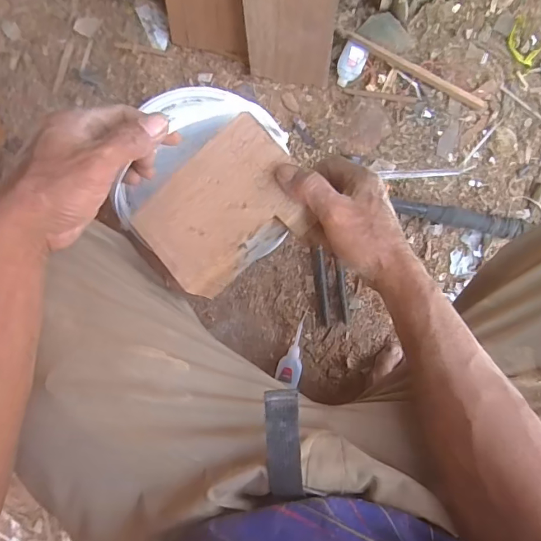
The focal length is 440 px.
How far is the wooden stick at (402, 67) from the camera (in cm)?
62.3
